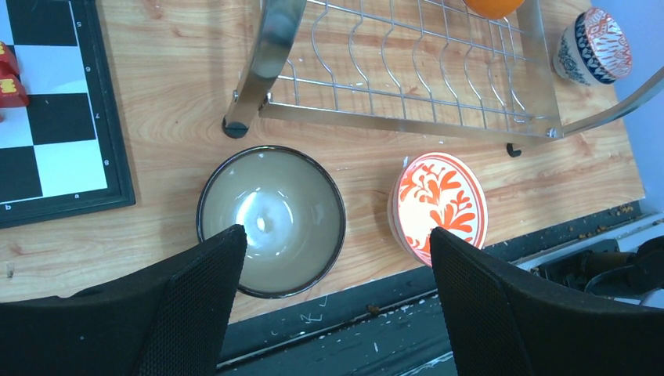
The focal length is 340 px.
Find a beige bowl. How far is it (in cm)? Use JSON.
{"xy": [270, 192], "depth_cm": 29.3}
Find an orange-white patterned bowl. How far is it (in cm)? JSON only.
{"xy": [436, 196], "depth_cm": 37.1}
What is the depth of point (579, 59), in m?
0.502
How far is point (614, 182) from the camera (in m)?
0.586
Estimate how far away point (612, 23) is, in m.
0.516
